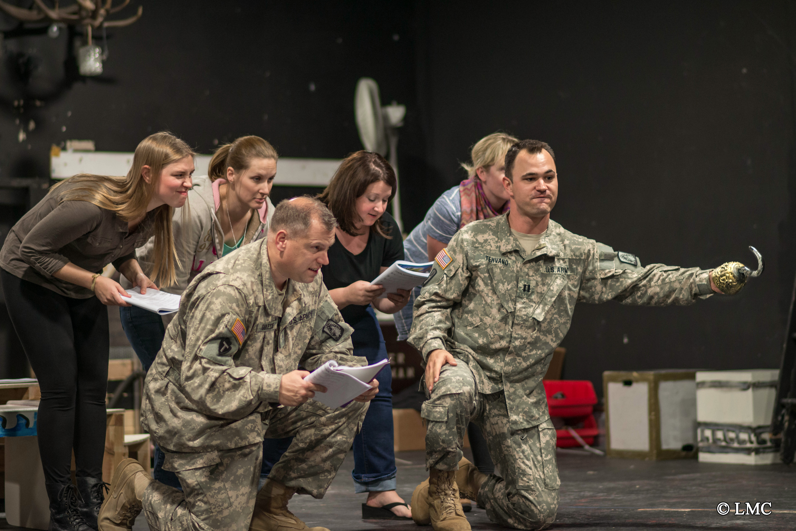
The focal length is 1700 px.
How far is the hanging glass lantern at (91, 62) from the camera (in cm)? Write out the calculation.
Edges: (89, 44), (89, 76)
True span ≈ 22.7 cm
Apparent span = 76 − 44 = 32 px
Depth = focal length × true span ÷ apparent span = 1700 × 22.7 ÷ 32 = 1205.9 cm
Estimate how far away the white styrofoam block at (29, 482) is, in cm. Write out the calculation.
Edges: (24, 435), (27, 527)
True span ≈ 31.2 cm
Apparent span = √((27 − 24)² + (527 − 435)²) = 92 px
Depth = focal length × true span ÷ apparent span = 1700 × 31.2 ÷ 92 = 576.5 cm
